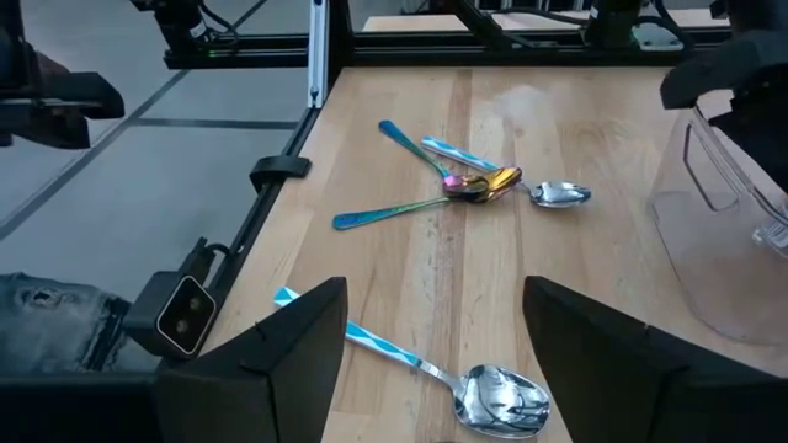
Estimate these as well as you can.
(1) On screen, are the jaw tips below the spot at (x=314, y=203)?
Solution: Yes
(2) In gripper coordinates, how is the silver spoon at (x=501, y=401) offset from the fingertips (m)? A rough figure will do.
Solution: Right 0.05 m / down 0.12 m / forward 0.08 m
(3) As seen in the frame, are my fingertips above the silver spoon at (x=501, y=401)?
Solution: Yes
